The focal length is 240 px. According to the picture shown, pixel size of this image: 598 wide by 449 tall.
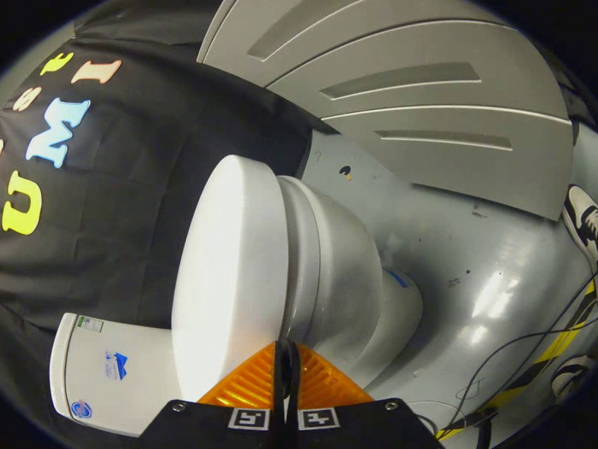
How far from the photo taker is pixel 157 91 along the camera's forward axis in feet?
2.420

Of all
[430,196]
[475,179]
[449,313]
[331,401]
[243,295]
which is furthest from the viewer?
[430,196]

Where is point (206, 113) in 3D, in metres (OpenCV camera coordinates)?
(-0.377, -0.544, 0.857)

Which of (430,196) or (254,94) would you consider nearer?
(430,196)

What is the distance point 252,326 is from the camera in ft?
0.407

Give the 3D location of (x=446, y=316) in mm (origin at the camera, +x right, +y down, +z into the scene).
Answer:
(292, 196, 369)

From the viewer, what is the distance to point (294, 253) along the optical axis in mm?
149

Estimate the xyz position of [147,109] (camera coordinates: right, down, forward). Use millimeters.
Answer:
(-616, -573, 741)

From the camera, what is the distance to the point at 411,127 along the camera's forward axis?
0.867 ft

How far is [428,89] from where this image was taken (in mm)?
168

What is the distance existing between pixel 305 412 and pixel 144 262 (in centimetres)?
104.4

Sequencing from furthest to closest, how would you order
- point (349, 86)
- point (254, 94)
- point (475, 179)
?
1. point (254, 94)
2. point (475, 179)
3. point (349, 86)

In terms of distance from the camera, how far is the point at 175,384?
0.286 meters

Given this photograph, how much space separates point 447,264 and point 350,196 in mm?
349

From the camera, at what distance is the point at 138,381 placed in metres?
0.253

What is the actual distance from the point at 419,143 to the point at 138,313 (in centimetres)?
124.3

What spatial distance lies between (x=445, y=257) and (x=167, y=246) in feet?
3.200

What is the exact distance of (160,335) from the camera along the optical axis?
1.266ft

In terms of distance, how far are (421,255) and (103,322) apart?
2.310 ft

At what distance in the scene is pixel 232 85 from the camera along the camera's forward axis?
857 mm

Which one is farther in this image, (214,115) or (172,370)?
(214,115)

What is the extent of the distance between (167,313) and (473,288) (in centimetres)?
117.0

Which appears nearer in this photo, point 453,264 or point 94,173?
point 453,264
